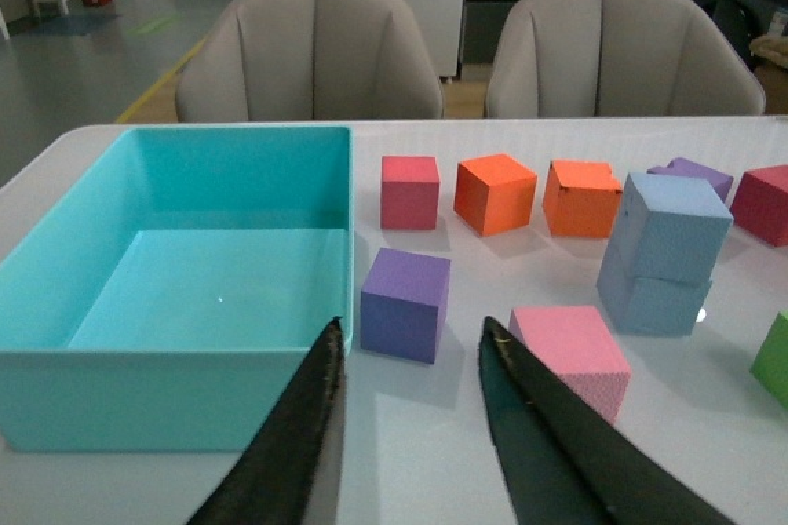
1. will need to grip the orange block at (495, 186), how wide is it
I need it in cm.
Roughly 7.7 cm
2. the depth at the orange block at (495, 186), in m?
Roughly 0.540 m
